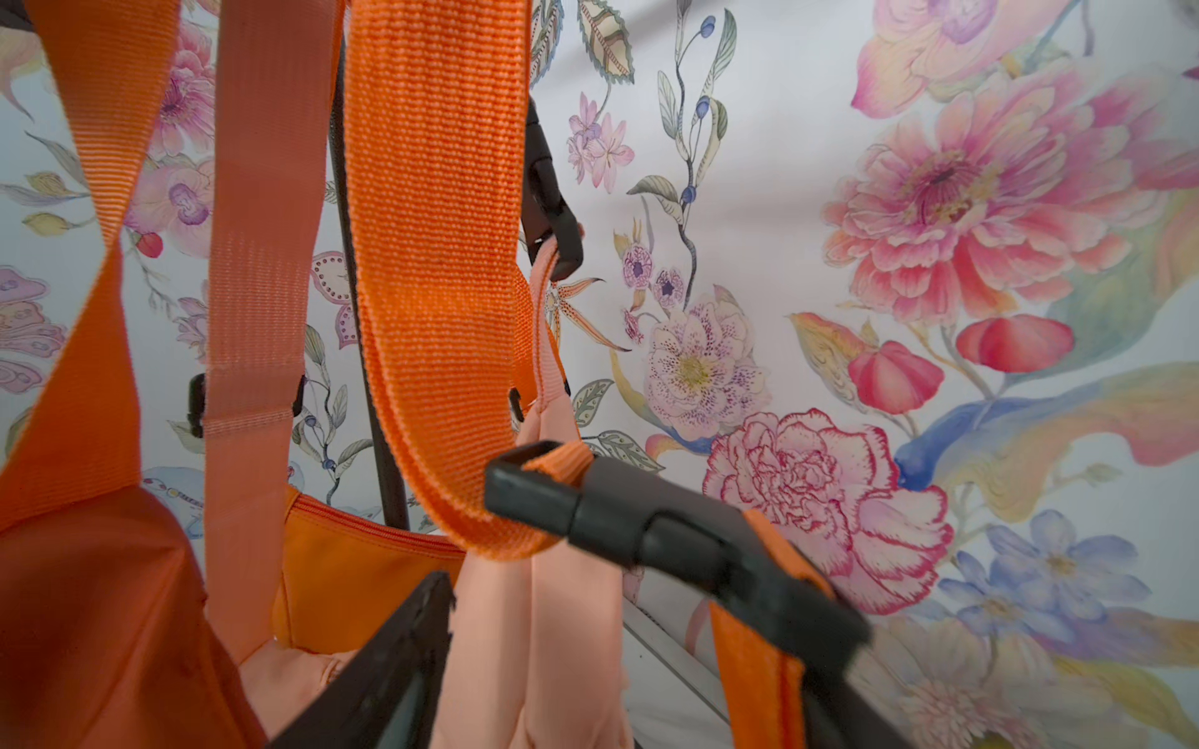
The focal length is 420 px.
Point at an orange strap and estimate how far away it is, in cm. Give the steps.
Location: (434, 110)
Edges: (359, 282), (515, 275)
Apparent size = sqrt((515 - 359)^2 + (282 - 275)^2) = 156 px
Physical size ≈ 2.8 cm
Depth = focal length * physical size / apparent size = 420 * 2.8 / 156 = 7.5 cm
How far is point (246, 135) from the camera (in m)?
0.159
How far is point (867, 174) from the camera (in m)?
0.234
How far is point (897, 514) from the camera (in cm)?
24.4
